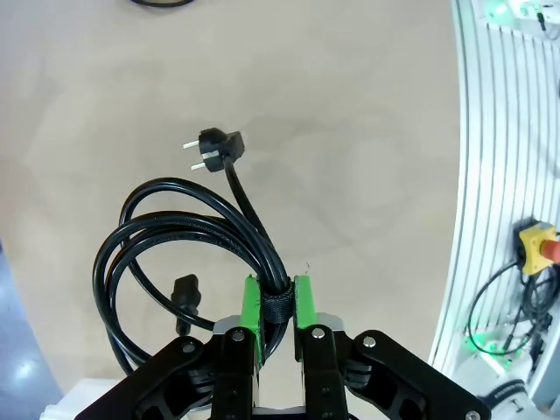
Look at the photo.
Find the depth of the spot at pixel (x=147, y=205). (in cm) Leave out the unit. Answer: 31.4
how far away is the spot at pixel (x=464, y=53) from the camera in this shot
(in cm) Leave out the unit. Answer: 40.3
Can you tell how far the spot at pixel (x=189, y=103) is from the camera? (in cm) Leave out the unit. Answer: 29.0
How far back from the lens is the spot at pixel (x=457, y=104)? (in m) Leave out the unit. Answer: 0.289
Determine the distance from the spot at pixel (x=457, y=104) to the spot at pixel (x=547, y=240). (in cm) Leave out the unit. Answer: 35.8
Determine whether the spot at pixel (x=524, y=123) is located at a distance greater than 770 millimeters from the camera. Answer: No
